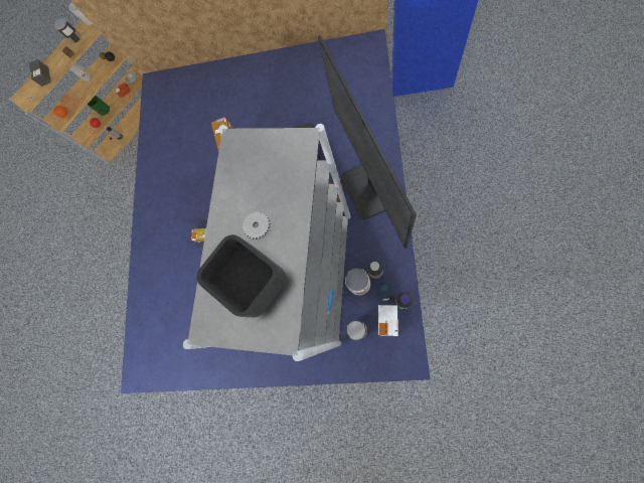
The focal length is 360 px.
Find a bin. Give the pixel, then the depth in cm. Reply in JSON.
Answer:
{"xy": [240, 277], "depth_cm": 74.4}

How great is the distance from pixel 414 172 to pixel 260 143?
1.628 m

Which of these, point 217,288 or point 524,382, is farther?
point 524,382

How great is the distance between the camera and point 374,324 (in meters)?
1.319

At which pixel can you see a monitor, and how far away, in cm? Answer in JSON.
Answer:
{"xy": [370, 158], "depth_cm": 108.6}

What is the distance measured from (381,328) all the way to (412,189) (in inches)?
50.91

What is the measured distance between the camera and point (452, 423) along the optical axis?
6.246 ft

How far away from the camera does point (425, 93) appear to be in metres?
2.375

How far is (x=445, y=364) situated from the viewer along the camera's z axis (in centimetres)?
197.5

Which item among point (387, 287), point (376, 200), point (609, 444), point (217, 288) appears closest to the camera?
point (217, 288)

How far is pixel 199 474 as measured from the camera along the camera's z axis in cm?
205.3

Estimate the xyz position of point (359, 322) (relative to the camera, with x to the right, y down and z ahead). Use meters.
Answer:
(0.126, 0.270, 1.204)

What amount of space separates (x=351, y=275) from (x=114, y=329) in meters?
1.890

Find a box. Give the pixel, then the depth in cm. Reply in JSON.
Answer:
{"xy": [387, 320], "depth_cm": 115.4}

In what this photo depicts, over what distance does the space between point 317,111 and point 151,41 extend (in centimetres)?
80.0

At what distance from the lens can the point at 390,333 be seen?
1143mm

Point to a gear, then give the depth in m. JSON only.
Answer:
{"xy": [260, 228], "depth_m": 0.757}

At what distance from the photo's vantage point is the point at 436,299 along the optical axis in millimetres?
2062

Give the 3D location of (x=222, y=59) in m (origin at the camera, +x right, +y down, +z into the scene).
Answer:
(-0.472, -0.864, 1.717)

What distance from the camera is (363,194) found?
4.697ft

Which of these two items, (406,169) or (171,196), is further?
(406,169)
